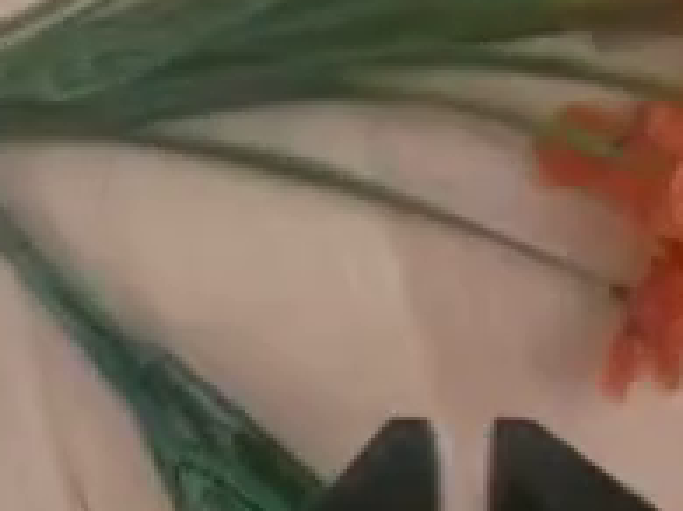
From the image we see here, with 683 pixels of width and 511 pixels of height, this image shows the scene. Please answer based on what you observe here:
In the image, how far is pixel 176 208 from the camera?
8.08 inches

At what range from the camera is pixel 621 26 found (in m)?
0.21

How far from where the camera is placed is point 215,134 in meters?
0.20

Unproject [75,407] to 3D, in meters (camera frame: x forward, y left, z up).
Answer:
(0.203, 0.048, -0.027)

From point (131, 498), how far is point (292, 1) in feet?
0.31

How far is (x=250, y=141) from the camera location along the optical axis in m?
0.21

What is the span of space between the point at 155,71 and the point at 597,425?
104 millimetres

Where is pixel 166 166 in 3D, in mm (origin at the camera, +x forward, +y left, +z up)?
(205, 31, 16)

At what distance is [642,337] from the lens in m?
0.21

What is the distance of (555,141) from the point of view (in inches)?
8.29

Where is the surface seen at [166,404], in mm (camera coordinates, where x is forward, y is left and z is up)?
(202, 31, -26)

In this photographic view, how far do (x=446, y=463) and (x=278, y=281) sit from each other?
0.05 meters

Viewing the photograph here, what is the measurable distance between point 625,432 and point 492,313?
0.03 metres

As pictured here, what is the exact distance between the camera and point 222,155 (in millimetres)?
206

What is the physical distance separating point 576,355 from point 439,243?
3.3 centimetres

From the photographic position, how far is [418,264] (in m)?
0.21

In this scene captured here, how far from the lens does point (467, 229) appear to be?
0.21 m

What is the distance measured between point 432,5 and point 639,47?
0.04 meters
